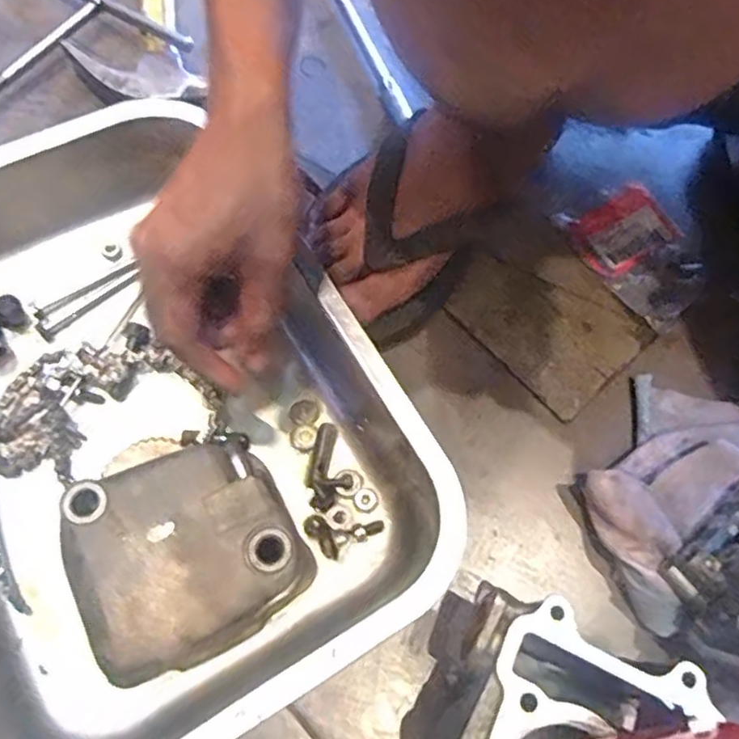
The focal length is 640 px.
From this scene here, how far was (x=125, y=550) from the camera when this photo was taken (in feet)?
1.040

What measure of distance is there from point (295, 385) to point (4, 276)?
210 millimetres

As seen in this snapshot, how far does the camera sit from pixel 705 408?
0.418 meters

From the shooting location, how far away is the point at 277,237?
0.304 m

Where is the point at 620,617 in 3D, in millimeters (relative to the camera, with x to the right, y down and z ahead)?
(146, 144, 374)

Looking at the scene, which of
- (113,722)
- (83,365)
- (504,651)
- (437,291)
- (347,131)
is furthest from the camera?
(347,131)

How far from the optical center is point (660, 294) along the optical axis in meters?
0.454

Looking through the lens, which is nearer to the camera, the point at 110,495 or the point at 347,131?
the point at 110,495

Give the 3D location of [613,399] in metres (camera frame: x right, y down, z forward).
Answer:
(0.162, 0.020, 0.428)

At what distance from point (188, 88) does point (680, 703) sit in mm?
480

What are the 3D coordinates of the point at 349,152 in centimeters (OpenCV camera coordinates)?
(-1.5, -16.5, 48.9)

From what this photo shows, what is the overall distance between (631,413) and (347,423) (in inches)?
7.33

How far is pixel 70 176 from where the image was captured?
40.8 cm

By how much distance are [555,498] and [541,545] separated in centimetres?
3.1

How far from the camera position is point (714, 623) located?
0.346m

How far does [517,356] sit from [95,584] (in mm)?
287

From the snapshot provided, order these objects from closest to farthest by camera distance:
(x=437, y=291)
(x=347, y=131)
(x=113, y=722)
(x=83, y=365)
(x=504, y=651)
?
(x=504, y=651) < (x=113, y=722) < (x=83, y=365) < (x=437, y=291) < (x=347, y=131)

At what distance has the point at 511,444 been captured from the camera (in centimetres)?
41.3

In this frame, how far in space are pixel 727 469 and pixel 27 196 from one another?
459 millimetres

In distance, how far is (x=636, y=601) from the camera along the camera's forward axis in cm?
37.1

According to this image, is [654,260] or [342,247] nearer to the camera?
[342,247]

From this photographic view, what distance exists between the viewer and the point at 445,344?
43.0 centimetres
